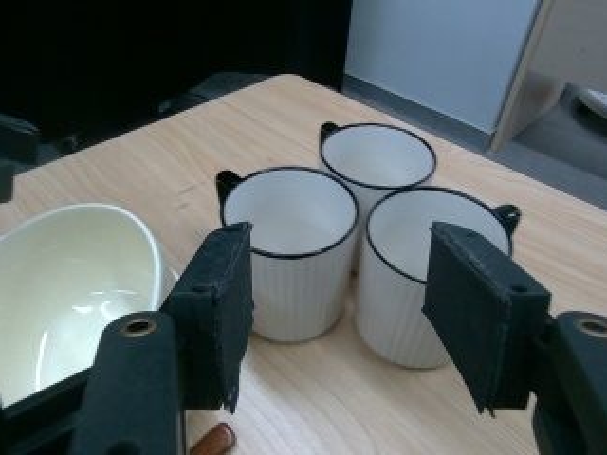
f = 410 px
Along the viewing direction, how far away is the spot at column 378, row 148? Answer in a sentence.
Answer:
The spot at column 378, row 148 sits about 340 mm away.
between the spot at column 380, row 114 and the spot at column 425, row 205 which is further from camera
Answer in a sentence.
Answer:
It would be the spot at column 380, row 114.
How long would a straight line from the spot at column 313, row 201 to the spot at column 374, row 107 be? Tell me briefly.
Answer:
Straight line: 1619 mm.
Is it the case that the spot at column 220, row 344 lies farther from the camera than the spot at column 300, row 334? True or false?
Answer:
False
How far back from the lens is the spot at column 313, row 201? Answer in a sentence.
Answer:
I'd estimate 293 mm.
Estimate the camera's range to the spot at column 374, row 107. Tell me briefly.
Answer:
1800 mm or so.
